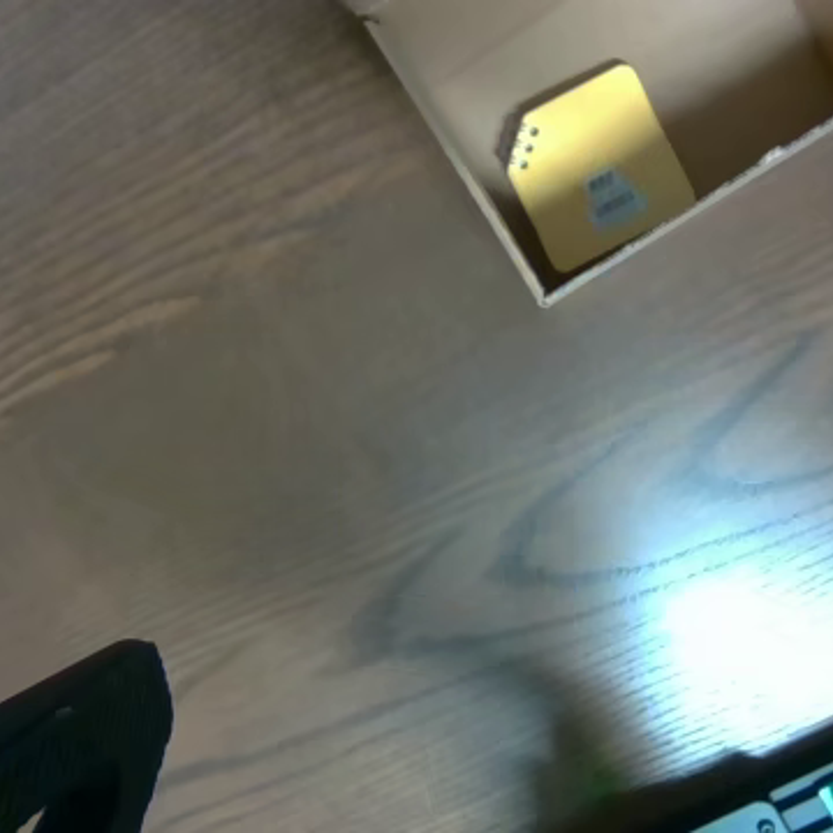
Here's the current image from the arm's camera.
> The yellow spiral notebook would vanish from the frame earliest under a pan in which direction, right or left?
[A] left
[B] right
[A] left
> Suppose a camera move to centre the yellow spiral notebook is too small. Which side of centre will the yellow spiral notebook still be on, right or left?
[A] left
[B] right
[B] right
